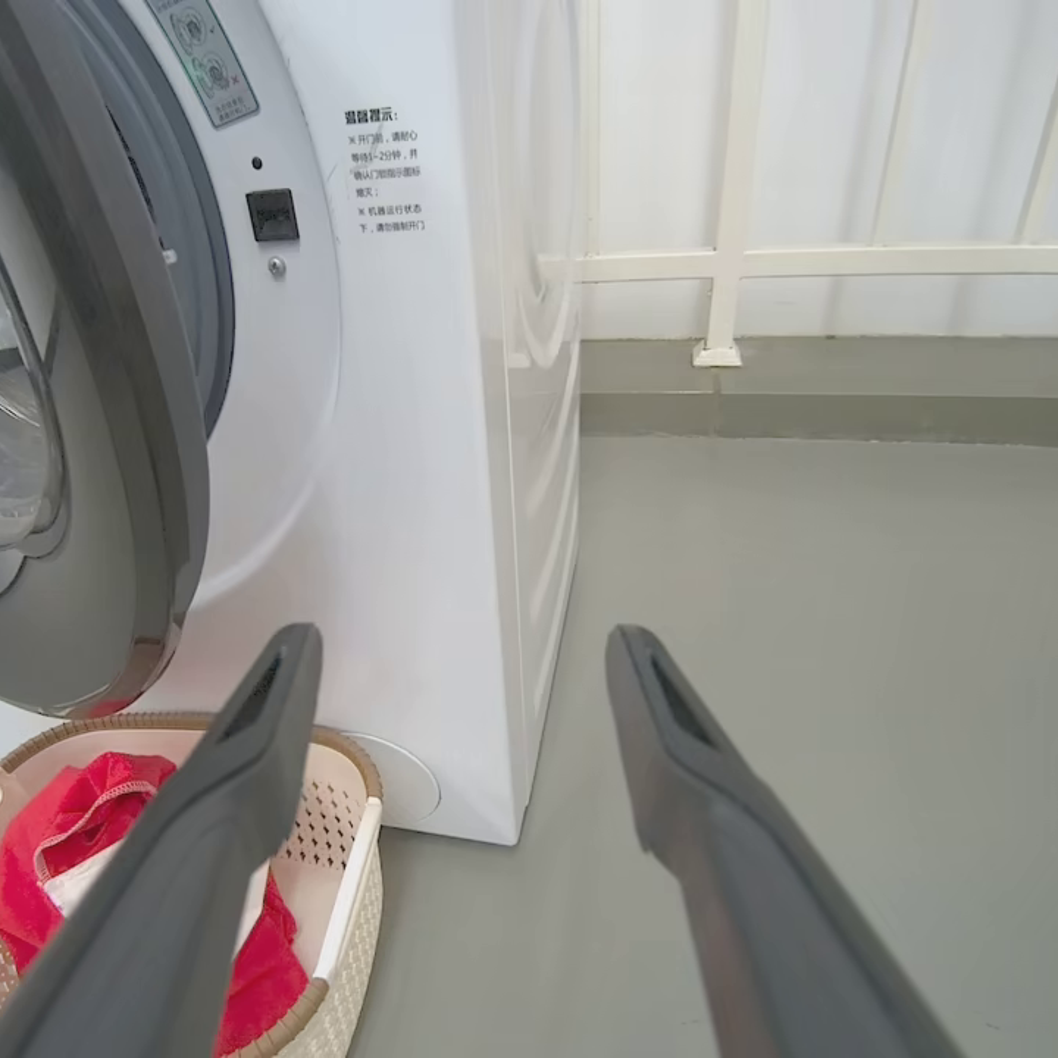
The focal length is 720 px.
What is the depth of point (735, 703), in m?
0.633
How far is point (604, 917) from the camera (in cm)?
48.4
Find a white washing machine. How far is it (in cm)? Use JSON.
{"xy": [235, 185], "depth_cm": 32.7}
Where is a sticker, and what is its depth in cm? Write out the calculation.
Pixel: (385, 144)
Opposite edges: (349, 173), (423, 168)
Apparent size = sqrt((423 - 349)^2 + (173 - 168)^2) = 74 px
Real size ≈ 3.0 cm
Distance from the camera = focal length * real size / apparent size = 720 * 3.0 / 74 = 29.2 cm
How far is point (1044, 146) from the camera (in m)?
0.892
